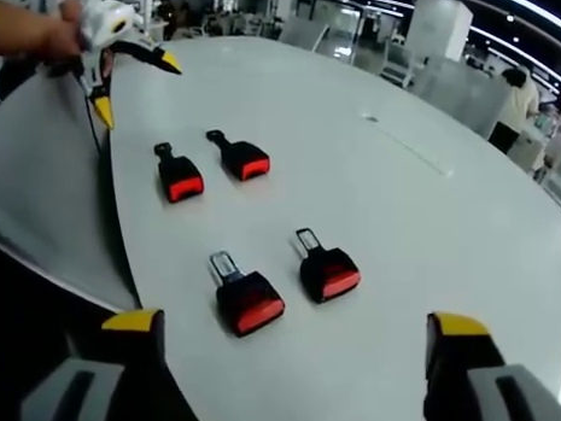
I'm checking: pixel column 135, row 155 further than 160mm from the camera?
yes
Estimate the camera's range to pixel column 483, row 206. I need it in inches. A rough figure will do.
17in
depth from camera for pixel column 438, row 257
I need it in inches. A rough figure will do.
12in
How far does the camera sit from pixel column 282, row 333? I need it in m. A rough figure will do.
0.22m
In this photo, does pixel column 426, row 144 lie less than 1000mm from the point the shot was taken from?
yes
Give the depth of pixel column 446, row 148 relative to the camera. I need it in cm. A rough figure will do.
60cm
